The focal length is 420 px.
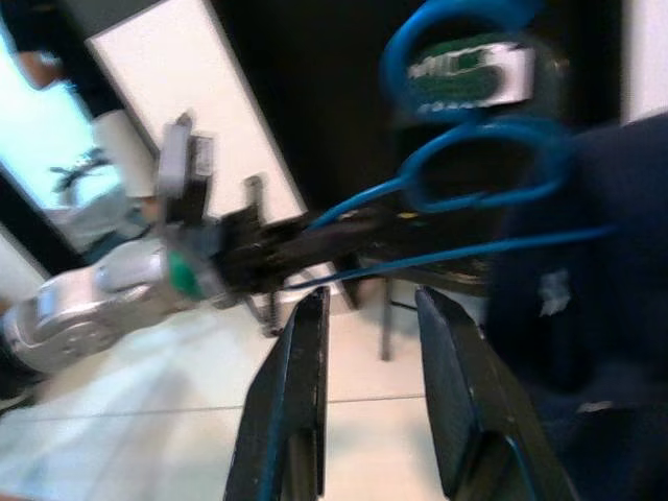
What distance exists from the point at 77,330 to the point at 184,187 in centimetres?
14.3

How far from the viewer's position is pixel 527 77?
0.802m

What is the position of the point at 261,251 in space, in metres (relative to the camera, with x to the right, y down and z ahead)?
(-0.046, 0.005, 0.266)

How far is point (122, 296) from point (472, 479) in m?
0.263

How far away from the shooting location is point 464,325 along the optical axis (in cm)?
8.5

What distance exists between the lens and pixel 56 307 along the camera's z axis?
11.31 inches

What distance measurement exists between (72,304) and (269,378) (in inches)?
10.57

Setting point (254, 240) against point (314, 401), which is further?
point (254, 240)

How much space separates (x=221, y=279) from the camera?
0.892ft

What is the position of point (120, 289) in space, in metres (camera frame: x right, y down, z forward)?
(-0.142, 0.031, 0.279)

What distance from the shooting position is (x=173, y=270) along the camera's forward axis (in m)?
0.270

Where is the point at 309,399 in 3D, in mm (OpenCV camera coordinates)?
(-4, 26, 70)

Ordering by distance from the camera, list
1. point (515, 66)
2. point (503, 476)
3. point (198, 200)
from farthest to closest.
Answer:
point (515, 66) → point (198, 200) → point (503, 476)

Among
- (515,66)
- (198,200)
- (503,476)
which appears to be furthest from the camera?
(515,66)

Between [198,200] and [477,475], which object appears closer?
[477,475]

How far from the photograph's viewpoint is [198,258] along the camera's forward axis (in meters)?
0.262

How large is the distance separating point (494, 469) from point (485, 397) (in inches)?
0.42

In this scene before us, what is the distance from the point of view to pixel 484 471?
69 millimetres

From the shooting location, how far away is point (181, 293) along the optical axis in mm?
277

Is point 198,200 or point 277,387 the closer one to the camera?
point 277,387

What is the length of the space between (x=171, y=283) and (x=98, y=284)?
56 mm

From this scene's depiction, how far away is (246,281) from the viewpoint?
27.6cm
